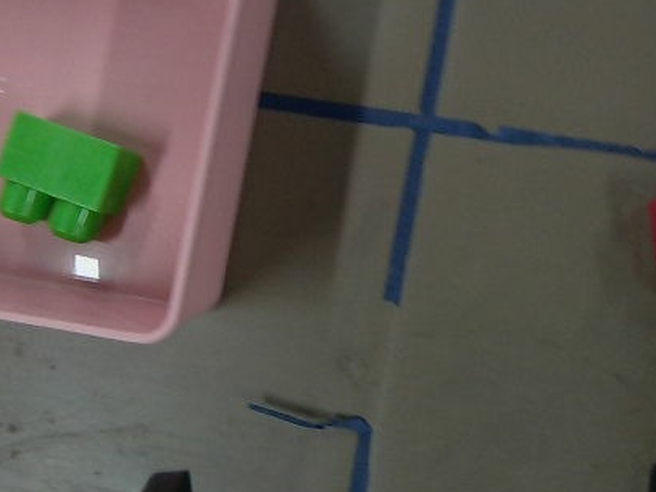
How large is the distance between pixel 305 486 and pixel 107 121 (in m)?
0.237

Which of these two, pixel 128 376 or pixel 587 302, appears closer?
pixel 587 302

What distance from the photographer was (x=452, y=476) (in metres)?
0.411

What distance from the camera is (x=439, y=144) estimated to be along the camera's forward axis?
1.377 feet

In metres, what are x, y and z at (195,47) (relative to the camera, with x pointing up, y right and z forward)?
(0.116, -0.077, 0.435)

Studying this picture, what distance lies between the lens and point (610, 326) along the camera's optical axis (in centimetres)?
40.6

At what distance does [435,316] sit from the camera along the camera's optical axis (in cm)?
41.6

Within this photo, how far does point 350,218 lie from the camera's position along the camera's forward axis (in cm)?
42.3

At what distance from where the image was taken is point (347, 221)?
0.424 meters

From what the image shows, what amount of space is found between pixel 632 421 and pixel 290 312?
196 mm

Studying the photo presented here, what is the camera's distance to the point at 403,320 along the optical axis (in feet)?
1.371

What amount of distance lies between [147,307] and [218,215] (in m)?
0.071

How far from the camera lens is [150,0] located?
1.441 feet

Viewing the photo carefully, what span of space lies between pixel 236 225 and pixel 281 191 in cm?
3.2

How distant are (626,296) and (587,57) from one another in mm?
135

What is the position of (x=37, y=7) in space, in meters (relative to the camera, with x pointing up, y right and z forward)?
(0.142, -0.173, 0.447)

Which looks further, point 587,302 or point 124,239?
point 124,239

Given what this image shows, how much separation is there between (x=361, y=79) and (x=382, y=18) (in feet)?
0.124

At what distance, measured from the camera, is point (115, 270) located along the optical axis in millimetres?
436

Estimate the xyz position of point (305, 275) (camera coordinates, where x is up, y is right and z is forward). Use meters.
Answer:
(-0.016, -0.013, 0.425)
